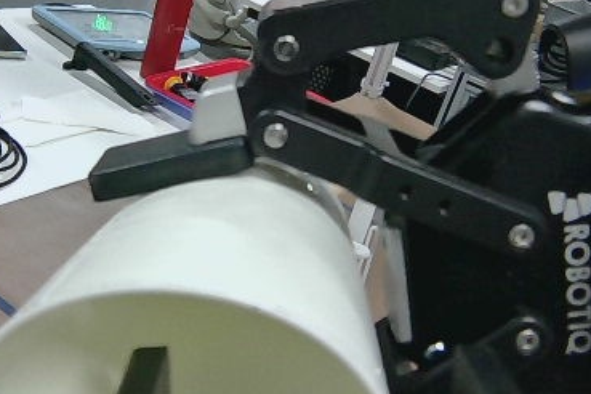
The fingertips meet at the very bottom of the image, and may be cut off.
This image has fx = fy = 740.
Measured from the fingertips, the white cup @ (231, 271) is 4.9 cm away.
